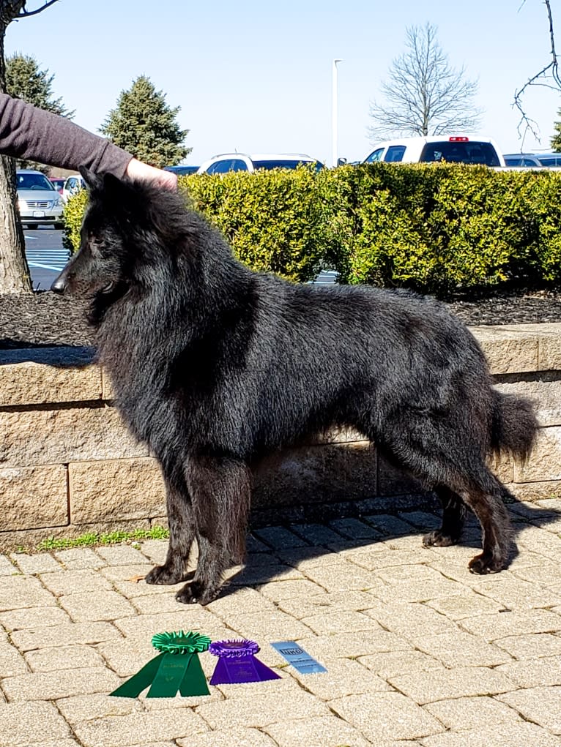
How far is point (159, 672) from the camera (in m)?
3.32
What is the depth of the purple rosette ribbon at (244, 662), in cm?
338.6
